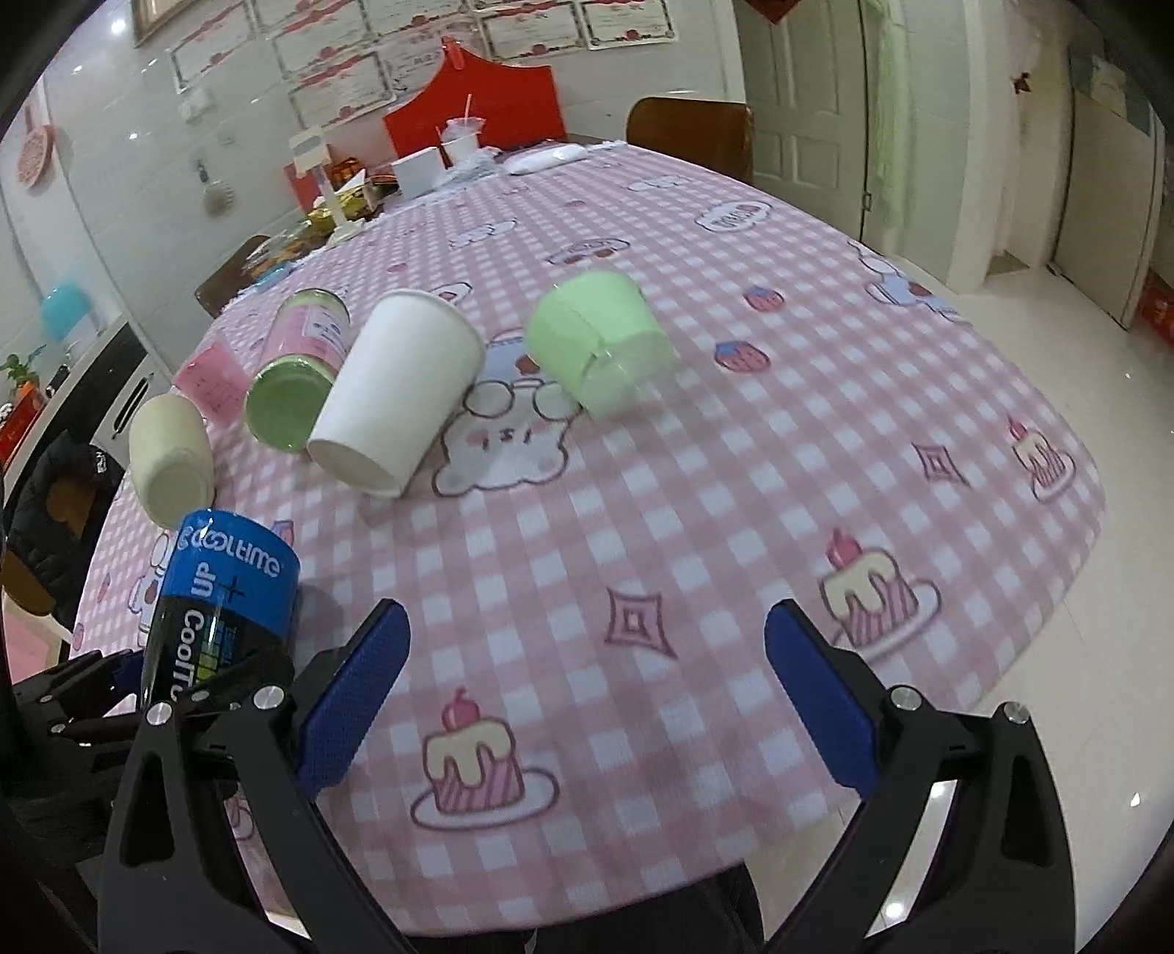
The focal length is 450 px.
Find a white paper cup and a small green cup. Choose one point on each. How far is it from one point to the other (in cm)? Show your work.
White paper cup: at (417, 356), depth ~ 19.8 cm
Small green cup: at (593, 332), depth ~ 18.0 cm
Gap in the image plane ~ 8.2 cm
Depth gap = 19.8 - 18.0 = 1.8 cm
Total distance = sqrt(gap in the image plane**2 + depth gap**2) = sqrt(8.2**2 + 1.8**2) = 8.4 cm
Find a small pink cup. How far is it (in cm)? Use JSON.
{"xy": [213, 379], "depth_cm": 28.6}
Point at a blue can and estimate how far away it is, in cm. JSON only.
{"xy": [230, 584], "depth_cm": 13.2}
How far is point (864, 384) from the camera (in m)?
0.201
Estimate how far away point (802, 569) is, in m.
0.152
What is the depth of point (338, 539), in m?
0.204
